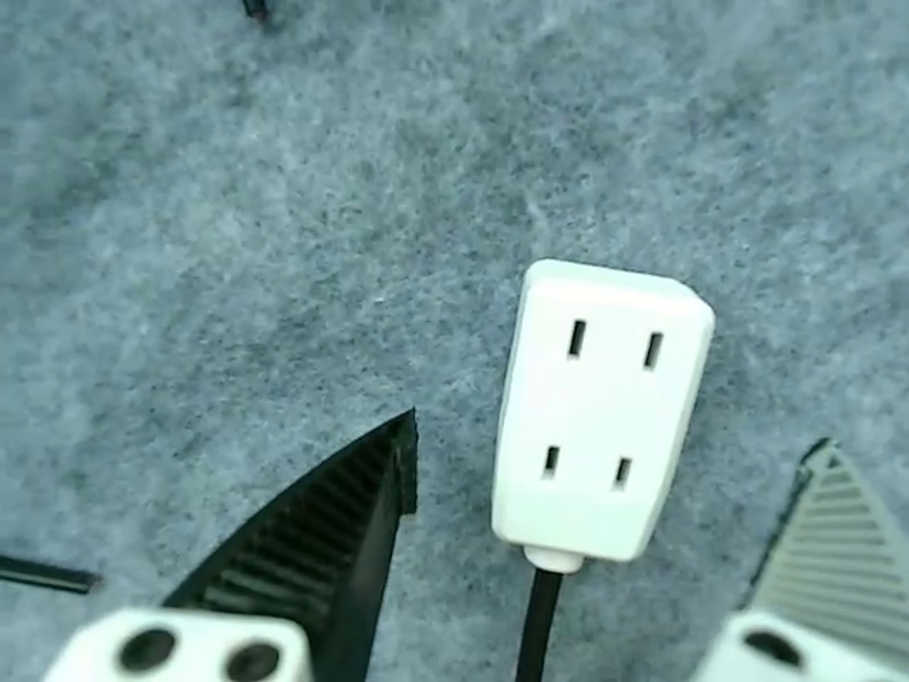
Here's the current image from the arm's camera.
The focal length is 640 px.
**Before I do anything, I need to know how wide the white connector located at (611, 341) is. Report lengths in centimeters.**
3.0

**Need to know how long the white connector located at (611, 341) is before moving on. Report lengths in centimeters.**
5.6

